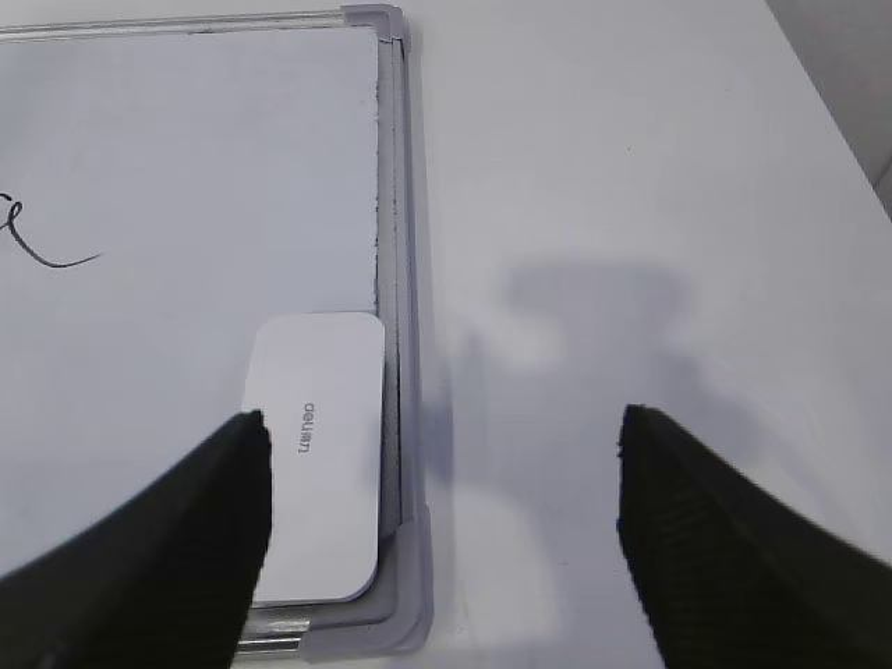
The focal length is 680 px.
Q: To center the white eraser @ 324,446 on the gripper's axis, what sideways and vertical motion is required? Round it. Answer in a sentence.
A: The sideways and vertical offset from the gripper's axis to the white eraser @ 324,446 is 5 centimetres left and 9 centimetres down.
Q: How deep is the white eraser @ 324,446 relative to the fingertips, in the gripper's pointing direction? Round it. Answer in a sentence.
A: To be level with the white eraser @ 324,446, the gripper must still advance 13 centimetres.
